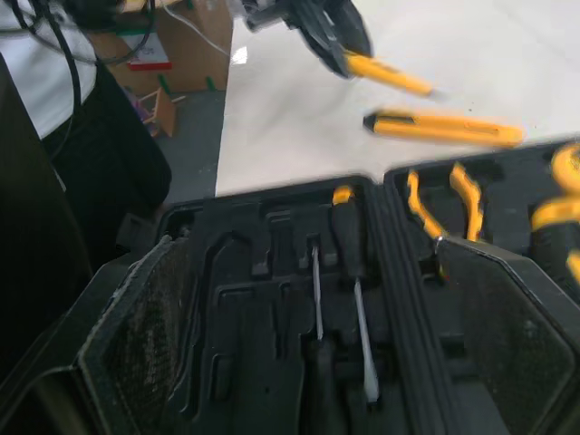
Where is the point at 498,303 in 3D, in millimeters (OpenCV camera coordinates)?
(42, 17, 71)

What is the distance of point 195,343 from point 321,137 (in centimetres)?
23.3

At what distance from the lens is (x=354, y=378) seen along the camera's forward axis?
0.199 meters

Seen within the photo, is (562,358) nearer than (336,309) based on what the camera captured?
Yes

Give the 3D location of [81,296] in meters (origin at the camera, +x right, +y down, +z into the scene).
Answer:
(-0.038, 0.014, 0.064)

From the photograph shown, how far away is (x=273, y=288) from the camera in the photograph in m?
0.251

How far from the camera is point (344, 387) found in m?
0.197

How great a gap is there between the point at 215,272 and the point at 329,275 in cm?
8.8

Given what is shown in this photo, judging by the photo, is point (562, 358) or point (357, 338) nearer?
point (562, 358)

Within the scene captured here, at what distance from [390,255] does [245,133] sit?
0.772ft

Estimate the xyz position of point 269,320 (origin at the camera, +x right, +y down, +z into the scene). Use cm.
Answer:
(-1.4, 6.7, 23.4)

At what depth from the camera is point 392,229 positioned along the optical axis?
246mm

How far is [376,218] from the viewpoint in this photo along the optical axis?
0.254 metres

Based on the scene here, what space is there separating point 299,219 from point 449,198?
4.49 inches

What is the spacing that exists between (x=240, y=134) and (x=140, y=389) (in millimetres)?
359

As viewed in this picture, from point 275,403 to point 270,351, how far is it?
0.101 ft

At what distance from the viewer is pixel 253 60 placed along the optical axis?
513mm

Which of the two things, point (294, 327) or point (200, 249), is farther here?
point (200, 249)

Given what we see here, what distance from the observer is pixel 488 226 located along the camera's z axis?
23.7cm

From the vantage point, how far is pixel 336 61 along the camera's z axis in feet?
0.894

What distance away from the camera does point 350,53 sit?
279mm

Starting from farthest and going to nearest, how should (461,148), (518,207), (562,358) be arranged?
(461,148) → (518,207) → (562,358)

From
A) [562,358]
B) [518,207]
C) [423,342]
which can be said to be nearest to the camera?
[562,358]
